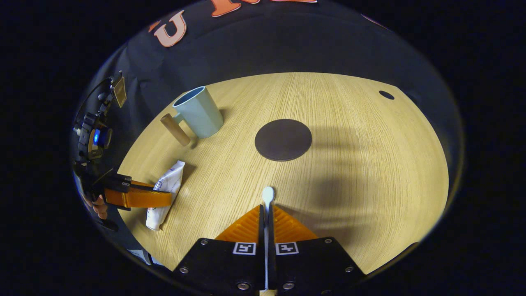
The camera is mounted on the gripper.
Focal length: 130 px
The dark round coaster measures 8.4 cm across.
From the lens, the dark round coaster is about 19.2 cm away.
